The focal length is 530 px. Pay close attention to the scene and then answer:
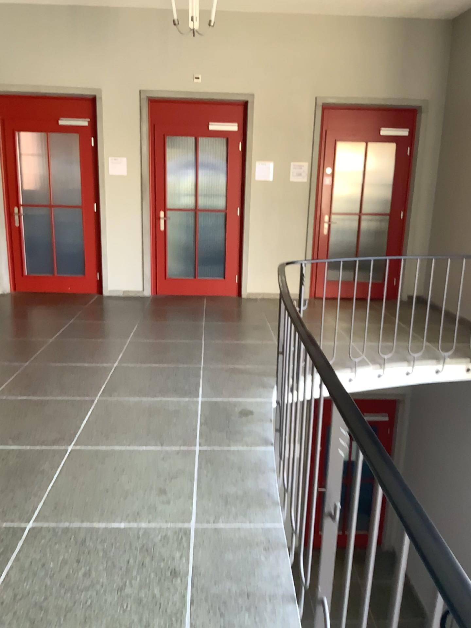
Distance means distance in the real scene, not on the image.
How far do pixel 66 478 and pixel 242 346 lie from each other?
2385mm

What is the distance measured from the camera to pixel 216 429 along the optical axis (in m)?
3.16

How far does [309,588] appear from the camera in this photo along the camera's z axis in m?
1.66

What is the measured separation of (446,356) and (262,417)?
219cm

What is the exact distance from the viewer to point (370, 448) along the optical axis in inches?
47.0

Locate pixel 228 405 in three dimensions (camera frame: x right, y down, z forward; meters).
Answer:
(-0.06, 0.62, 3.52)

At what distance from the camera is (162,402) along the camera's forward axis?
3.52 metres

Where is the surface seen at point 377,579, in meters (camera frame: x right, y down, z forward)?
(0.28, 0.53, 1.05)

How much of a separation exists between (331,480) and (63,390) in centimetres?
264

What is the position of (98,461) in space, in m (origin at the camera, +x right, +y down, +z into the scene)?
(-0.72, 0.78, 2.75)

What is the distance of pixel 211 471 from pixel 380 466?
1716mm

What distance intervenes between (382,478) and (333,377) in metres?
0.50

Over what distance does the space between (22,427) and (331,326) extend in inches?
99.6

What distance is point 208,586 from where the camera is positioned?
194 centimetres

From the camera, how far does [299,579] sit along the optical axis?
188 cm

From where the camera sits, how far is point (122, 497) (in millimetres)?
2441

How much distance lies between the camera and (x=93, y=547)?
6.92 ft

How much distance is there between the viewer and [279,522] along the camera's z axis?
90.4 inches
